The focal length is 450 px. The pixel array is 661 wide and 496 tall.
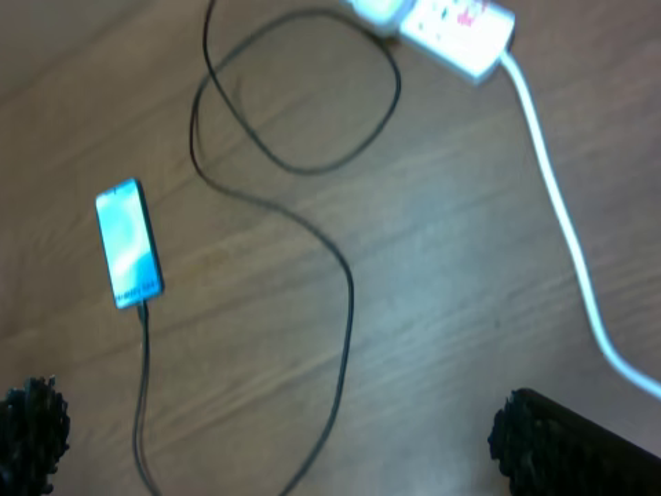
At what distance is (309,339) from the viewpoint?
19.05 inches

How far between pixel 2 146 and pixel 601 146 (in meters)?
0.807

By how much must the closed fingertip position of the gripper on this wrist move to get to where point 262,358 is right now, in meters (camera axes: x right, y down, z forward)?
(-0.068, 0.090, 0.402)

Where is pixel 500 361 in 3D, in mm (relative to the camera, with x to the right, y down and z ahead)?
(157, 106, 430)

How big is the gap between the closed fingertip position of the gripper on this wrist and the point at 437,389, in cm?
37.9

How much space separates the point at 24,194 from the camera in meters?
0.636

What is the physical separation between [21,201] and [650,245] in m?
0.781

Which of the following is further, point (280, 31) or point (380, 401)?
point (280, 31)

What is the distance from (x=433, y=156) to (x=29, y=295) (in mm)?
582

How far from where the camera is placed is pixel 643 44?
42.6cm

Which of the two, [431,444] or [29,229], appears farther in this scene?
[29,229]

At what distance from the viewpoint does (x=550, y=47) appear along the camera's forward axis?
448 mm

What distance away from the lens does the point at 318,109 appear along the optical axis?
510 millimetres

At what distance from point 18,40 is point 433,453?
2.470ft

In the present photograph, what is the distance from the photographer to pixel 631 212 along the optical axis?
0.414 metres

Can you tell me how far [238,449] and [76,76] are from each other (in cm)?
57.3

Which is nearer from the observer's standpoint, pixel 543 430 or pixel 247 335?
pixel 543 430

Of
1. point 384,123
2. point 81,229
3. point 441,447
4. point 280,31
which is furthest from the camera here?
point 81,229

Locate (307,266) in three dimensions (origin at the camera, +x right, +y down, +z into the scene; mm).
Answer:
(-26, 20, 494)

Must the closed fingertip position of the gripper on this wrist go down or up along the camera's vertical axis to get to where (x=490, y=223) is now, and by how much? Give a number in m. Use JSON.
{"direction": "up", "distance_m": 0.058}

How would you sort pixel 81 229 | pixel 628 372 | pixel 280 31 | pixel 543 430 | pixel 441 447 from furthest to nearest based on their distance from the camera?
pixel 81 229 → pixel 280 31 → pixel 441 447 → pixel 628 372 → pixel 543 430

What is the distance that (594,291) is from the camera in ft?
1.359

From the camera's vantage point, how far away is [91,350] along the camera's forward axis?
22.25 inches

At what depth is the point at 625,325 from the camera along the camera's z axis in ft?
1.330

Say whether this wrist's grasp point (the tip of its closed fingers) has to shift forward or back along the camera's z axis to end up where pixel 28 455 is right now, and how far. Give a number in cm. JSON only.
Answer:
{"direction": "back", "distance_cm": 1.8}

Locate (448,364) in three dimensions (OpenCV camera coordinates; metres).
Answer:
(0.112, 0.112, 0.442)

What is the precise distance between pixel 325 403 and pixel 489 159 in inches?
11.72
